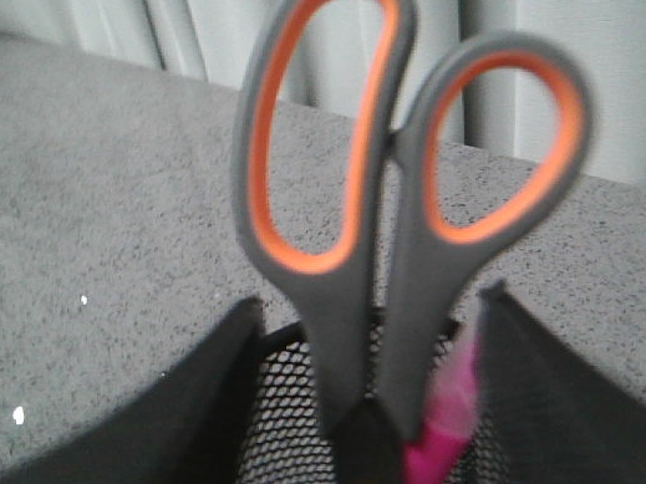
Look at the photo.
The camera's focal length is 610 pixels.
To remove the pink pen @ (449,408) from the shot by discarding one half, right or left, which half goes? Right.
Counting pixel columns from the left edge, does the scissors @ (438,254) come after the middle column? Yes.
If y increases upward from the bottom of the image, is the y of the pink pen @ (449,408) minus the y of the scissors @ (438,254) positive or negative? Negative.
